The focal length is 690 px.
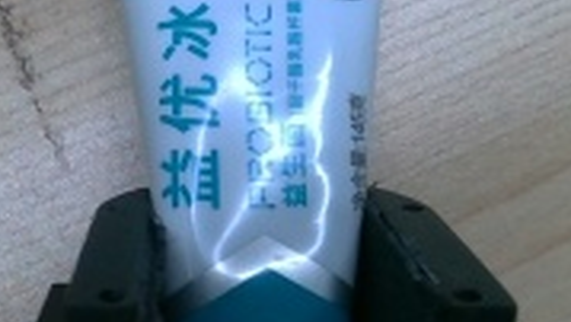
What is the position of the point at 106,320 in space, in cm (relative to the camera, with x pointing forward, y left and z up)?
(6.7, 1.8, -1.6)

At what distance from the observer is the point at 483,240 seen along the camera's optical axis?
4.55 inches

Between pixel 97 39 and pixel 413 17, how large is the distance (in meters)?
0.051

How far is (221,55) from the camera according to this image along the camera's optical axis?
0.082 meters

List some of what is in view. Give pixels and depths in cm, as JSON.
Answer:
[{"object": "toothpaste tube", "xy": [253, 192], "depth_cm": 8.0}]

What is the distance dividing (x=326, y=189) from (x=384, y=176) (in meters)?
0.034

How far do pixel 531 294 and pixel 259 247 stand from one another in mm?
57

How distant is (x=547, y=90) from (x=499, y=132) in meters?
0.010

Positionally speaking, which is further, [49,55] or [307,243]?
[49,55]

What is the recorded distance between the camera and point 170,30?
0.271 feet

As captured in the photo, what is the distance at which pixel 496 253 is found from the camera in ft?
0.380

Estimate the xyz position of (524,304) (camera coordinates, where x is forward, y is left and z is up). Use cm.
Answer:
(11.6, -3.8, -2.3)

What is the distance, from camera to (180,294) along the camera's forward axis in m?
0.079

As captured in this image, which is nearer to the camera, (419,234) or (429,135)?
(419,234)

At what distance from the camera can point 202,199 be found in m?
0.080

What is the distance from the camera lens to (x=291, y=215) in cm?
8.1

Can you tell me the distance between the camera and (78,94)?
109 millimetres
